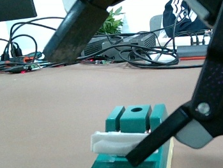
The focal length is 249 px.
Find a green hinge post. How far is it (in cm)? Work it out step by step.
Location: (136, 118)
Edge pixels: (119, 119), (149, 119)
Span in pixels = 149 − 119 = 30 px
Actual span ≈ 2.0 cm
Distance = focal length × actual span / span in pixels = 249 × 2.0 / 30 = 16.6 cm
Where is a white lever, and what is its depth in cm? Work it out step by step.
Location: (114, 142)
Edge pixels: (118, 156), (119, 131)
Span in pixels = √((119 − 118)² + (156 − 131)²) = 25 px
Actual span ≈ 1.4 cm
Distance = focal length × actual span / span in pixels = 249 × 1.4 / 25 = 13.9 cm
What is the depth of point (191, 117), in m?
0.114
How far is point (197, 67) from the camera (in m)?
0.516
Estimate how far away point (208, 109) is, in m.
0.106
